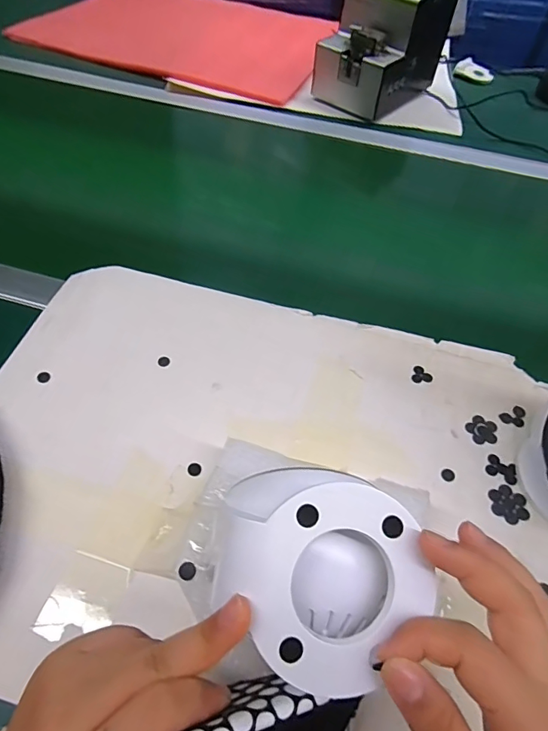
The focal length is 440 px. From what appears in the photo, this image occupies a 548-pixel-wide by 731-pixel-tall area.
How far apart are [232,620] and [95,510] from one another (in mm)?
180

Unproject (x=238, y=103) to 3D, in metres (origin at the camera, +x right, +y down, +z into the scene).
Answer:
(-0.059, -0.435, 0.739)

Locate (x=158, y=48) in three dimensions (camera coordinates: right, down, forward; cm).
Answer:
(-21.0, -57.3, 80.3)

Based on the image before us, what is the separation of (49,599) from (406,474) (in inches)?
10.52

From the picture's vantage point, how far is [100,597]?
283 mm

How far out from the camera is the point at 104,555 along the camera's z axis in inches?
11.67

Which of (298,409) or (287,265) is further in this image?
(287,265)

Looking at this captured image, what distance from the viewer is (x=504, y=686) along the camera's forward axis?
16.5 cm

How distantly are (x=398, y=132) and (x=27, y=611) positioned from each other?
0.77 m

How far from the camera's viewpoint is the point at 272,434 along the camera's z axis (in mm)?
360

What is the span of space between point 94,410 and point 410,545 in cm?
27.5

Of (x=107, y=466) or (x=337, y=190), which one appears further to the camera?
(x=337, y=190)

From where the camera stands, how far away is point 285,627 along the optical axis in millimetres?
183

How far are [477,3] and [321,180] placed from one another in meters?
0.46

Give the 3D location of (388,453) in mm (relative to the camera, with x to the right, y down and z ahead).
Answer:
(93, 72, 359)

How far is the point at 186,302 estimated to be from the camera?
1.414 ft

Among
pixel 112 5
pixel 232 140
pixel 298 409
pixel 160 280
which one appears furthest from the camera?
pixel 232 140

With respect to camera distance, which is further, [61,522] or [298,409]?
[298,409]

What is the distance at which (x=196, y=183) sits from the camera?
1.25m

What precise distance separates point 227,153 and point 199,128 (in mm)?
94

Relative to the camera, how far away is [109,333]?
1.347 feet

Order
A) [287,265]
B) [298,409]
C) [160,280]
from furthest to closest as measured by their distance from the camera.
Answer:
1. [287,265]
2. [160,280]
3. [298,409]

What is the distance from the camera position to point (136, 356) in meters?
0.40
